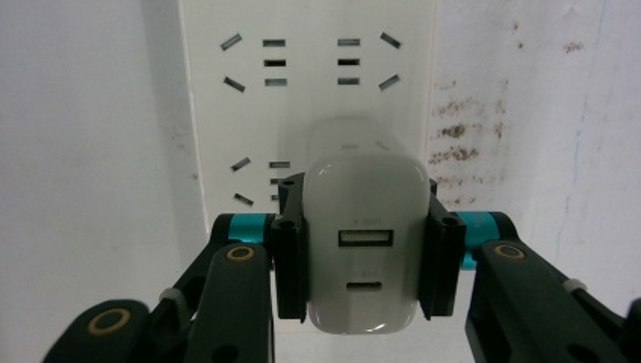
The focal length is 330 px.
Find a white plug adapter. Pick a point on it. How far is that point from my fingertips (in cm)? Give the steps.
Where the fingertips would meet: at (345, 206), depth: about 11.2 cm
White plug adapter: at (366, 188), depth: about 8.0 cm
Forward = object depth - fingertip depth = 8.0 - 11.2 = -3.2 cm
Right of the fingertips: about 0.2 cm
Down from the fingertips: about -0.7 cm
Distance = sqrt(forward^2 + right^2 + down^2) = sqrt((-3.2)^2 + 0.2^2 + (-0.7)^2) = 3.3 cm
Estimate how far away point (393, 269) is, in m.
0.086
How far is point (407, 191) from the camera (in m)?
0.080
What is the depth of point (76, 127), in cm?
14.2
